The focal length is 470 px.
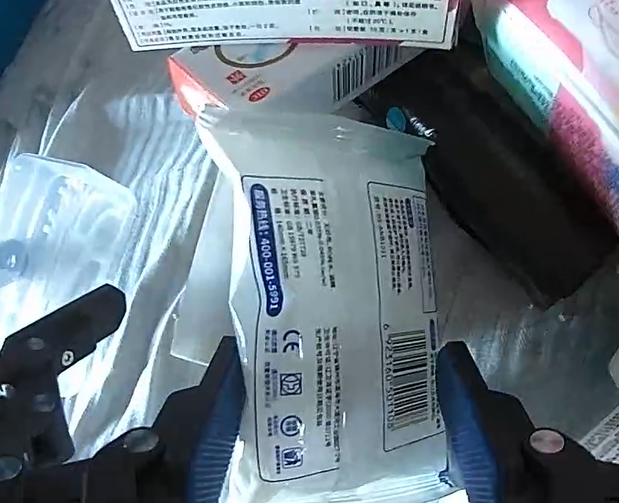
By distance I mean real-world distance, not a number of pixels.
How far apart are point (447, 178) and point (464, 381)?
3.08 inches

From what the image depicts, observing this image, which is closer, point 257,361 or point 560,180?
point 257,361

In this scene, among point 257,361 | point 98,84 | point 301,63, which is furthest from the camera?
point 98,84

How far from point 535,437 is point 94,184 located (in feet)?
0.59

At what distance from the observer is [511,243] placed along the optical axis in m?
0.14

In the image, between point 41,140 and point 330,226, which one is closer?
point 330,226

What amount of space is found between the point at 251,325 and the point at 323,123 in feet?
0.19

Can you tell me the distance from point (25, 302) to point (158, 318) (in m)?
0.06

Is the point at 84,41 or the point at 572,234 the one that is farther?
the point at 84,41

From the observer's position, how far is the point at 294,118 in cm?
12.3

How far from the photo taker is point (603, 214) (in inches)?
4.75

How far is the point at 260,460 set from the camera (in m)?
0.10

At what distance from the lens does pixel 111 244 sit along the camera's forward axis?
0.18 m

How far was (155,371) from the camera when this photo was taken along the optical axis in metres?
0.18

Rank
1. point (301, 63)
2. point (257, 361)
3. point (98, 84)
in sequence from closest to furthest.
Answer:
1. point (257, 361)
2. point (301, 63)
3. point (98, 84)

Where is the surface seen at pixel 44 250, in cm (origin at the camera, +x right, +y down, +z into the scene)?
(-11.3, 0.1, 17.8)

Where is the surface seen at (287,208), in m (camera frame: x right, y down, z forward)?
(-0.005, -0.010, 0.111)

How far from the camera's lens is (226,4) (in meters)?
0.12

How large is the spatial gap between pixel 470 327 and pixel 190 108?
117mm

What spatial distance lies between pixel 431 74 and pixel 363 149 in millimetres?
50

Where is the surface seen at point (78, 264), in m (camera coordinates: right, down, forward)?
(-0.094, 0.006, 0.177)

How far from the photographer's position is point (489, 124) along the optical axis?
0.14 metres

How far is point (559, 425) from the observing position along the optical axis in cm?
13.3
